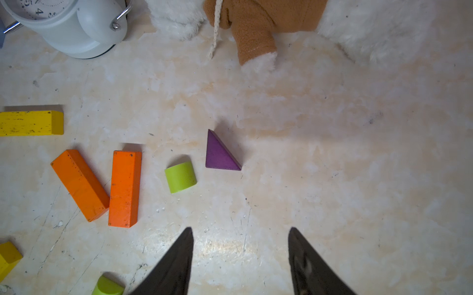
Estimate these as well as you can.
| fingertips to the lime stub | 13 centimetres |
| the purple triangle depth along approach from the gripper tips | 11 centimetres |
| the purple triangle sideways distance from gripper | left: 2 centimetres |
